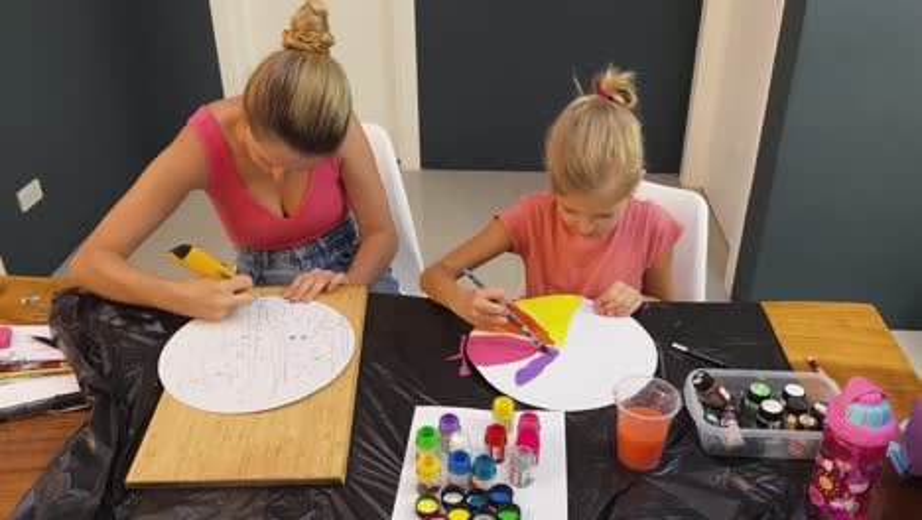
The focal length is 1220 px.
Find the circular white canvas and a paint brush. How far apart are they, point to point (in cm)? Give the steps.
Circular white canvas: pixel (257, 357), depth ≈ 180.5 cm
Paint brush: pixel (515, 318), depth ≈ 187.8 cm
Difference across the image ≈ 38.9 cm
Depth difference = 187.8 − 180.5 = 7.3 cm
Total distance = √(difference across the image² + depth difference²) = √(38.9² + 7.3²) = 39.6 cm
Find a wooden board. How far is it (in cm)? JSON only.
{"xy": [259, 434], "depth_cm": 166.7}
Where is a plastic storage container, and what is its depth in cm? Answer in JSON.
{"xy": [753, 434], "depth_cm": 164.7}
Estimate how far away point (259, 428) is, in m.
1.676
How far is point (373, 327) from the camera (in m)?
1.906
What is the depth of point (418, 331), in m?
1.901
